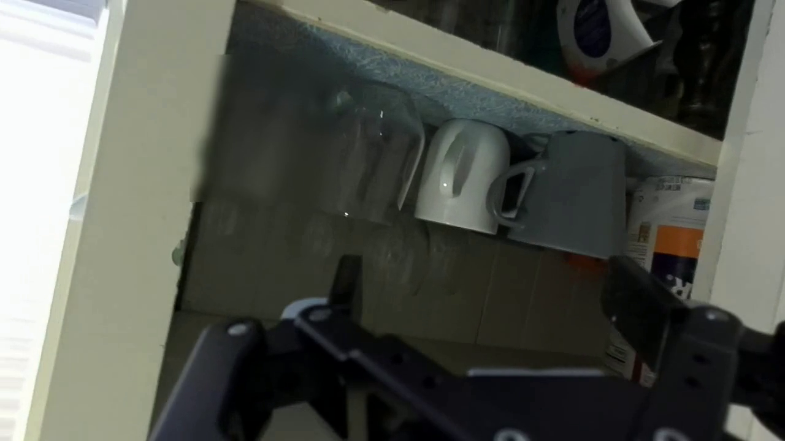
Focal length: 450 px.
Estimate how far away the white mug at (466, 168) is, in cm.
41.6
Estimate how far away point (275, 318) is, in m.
0.585
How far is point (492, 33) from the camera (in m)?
0.598
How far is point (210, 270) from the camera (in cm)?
55.6
